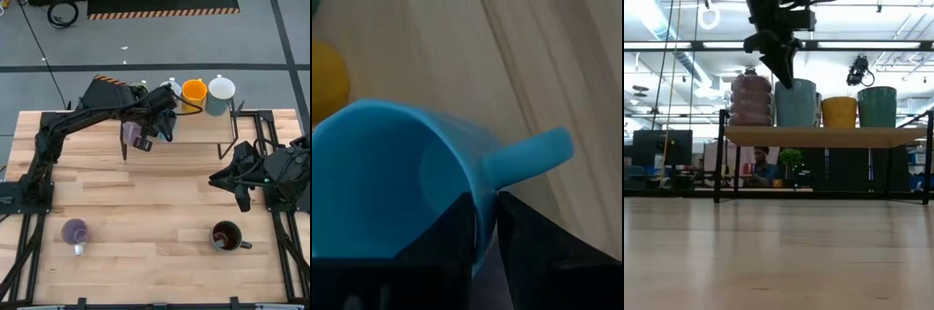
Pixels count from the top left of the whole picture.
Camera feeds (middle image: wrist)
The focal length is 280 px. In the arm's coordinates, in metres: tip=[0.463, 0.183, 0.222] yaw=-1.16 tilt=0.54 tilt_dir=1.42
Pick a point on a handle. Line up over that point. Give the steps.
Handle: at (532, 155)
Spot straight below the gripper: (566, 161)
Offset right in the image ≈ 0.015 m (measured in the arm's xy plane; from this camera angle, the point appears left of the landing spot)
Offset up in the image ≈ 0.021 m
Image right, in the arm's axes = (cos(yaw), sin(yaw)) = (cos(-1.16), sin(-1.16)) = (0.399, -0.917)
Image up, in the arm's axes = (-sin(yaw), cos(yaw)) = (0.917, 0.399)
Move = offset right × image right + offset up × image up = 0.015 × (0.399, -0.917) + 0.021 × (0.917, 0.399) = (0.025, -0.005) m
Target = tip + move = (0.463, 0.183) + (0.025, -0.005) = (0.488, 0.178) m
Distance to move = √(0.025² + (-0.005)²) = 0.025 m
Lined up already (within 0.02 m)? 0.025 ≥ 0.02, so no
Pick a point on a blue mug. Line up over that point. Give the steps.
Blue mug: at (385, 180)
Spot straight below the gripper: (566, 161)
Offset right in the image ≈ -0.079 m
Offset up in the image ≈ 0.002 m
Image right, in the arm's axes = (cos(yaw), sin(yaw)) = (cos(-1.16), sin(-1.16)) = (0.399, -0.917)
Image up, in the arm's axes = (-sin(yaw), cos(yaw)) = (0.917, 0.399)
Move = offset right × image right + offset up × image up = -0.079 × (0.399, -0.917) + 0.002 × (0.917, 0.399) = (-0.030, 0.073) m
Target = tip + move = (0.463, 0.183) + (-0.030, 0.073) = (0.433, 0.256) m
Distance to move = √((-0.030)² + 0.073²) = 0.079 m
Lined up already (within 0.02 m)? 0.079 ≥ 0.02, so no
